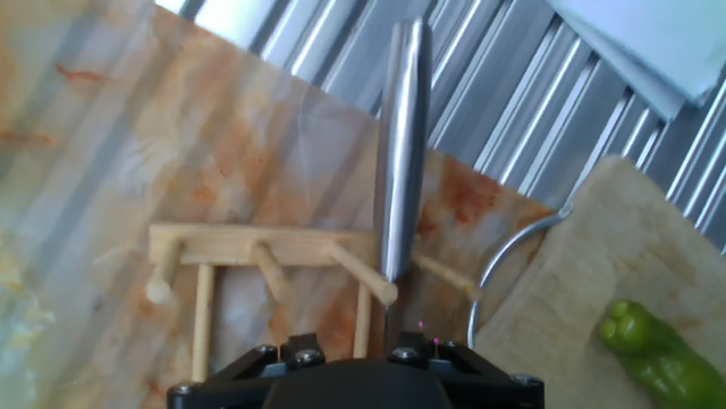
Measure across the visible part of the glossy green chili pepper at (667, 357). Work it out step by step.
Physical size ≈ 4.3 cm
Opposite edges: (641, 384), (684, 341)
Apparent size = √((684 − 641)² + (384 − 341)²) = 61 px
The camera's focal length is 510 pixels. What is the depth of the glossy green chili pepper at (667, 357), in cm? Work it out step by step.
Depth = focal length × physical size / apparent size = 510 × 4.3 / 61 = 36.0 cm
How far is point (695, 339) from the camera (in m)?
0.39
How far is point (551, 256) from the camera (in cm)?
34.9
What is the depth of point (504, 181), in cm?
35.1
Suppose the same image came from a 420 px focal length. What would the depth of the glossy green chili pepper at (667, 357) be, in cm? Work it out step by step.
Depth = focal length × physical size / apparent size = 420 × 4.3 / 61 = 29.6 cm
